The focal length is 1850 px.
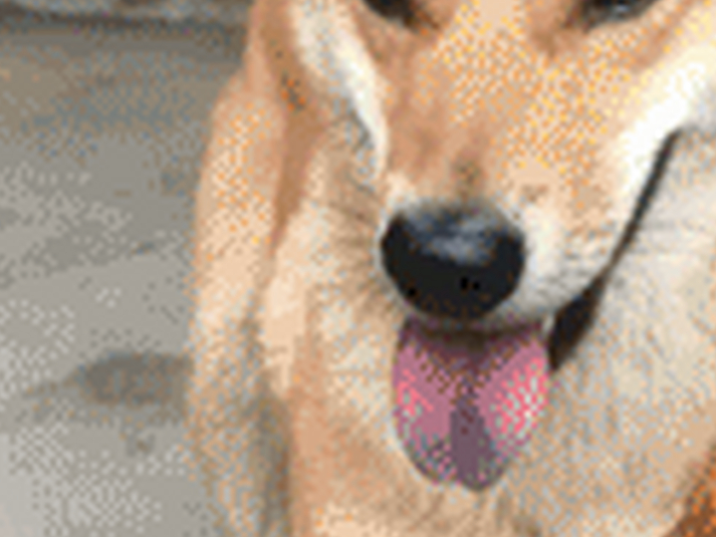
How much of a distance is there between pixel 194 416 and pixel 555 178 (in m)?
0.89

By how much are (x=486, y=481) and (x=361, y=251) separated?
0.31 meters

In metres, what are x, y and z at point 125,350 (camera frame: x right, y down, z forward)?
(-0.42, 0.15, 3.35)

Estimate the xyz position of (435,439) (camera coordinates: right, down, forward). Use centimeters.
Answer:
(6, 14, 147)

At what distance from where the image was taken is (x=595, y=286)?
1523 millimetres

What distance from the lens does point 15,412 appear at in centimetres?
311

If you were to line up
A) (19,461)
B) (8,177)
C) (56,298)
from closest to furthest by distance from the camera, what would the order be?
(19,461), (56,298), (8,177)

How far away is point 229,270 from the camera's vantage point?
2.07m

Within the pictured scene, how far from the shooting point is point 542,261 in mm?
1381

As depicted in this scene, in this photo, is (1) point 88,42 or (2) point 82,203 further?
(1) point 88,42

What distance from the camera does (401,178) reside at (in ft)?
4.62

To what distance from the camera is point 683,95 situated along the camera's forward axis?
1.47 meters

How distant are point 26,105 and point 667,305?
354cm

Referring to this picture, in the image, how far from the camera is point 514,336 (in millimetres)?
1469

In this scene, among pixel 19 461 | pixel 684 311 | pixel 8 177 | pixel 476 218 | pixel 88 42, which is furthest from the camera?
pixel 88 42

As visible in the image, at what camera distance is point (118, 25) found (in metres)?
5.85

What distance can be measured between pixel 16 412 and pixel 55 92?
6.92ft

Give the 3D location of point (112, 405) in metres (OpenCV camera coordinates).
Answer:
(-0.41, 0.23, 3.14)

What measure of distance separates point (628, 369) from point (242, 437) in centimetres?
62

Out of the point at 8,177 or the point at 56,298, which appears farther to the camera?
the point at 8,177

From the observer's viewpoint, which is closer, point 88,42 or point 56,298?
point 56,298

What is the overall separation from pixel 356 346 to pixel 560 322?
221 mm

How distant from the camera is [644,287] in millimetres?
1645
